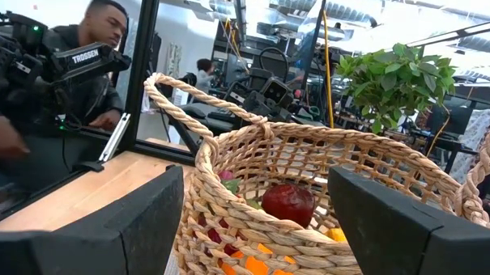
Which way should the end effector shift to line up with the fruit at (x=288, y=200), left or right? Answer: right
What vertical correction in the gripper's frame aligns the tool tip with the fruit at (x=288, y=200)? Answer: 7.8 inches down
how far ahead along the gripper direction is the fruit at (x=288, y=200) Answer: 10.3 inches
